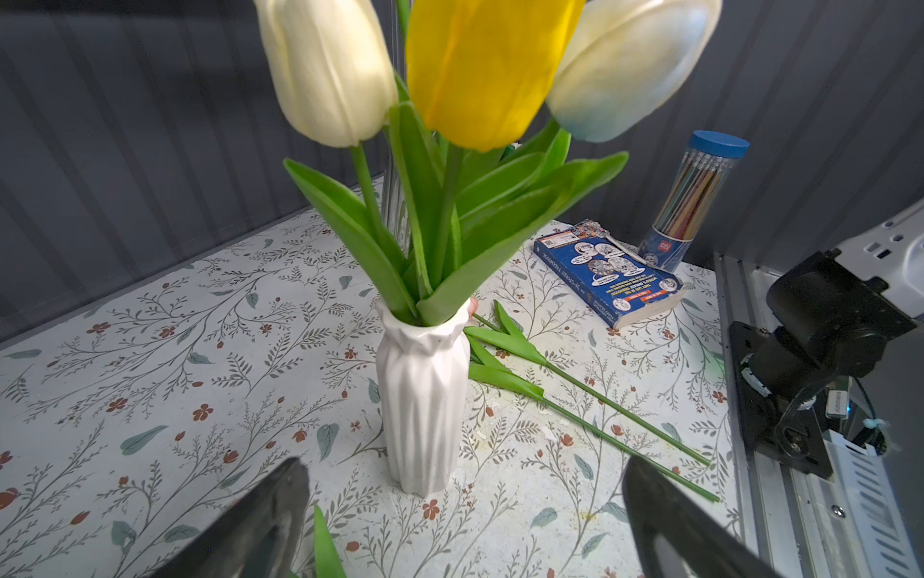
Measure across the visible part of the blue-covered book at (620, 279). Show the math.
True span ≈ 19.5 cm
Endpoints: (569, 229), (656, 314)
Span in pixels = √((656 - 569)² + (314 - 229)²) = 122 px
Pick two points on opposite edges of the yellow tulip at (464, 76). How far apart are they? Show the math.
True span ≈ 3.2 cm
Endpoints: (407, 76), (554, 76)
Span in pixels = 554 - 407 = 147 px
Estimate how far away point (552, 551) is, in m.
0.251
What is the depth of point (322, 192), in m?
0.120
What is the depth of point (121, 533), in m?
0.237
